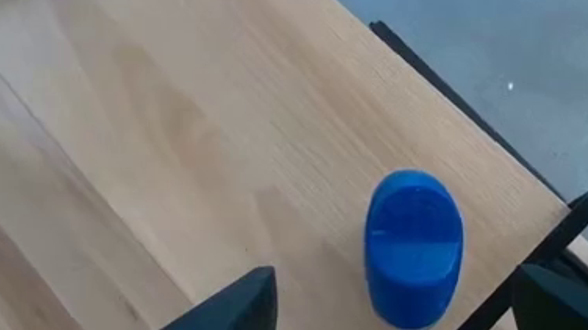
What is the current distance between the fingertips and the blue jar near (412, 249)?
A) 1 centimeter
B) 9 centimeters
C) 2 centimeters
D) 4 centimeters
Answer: B
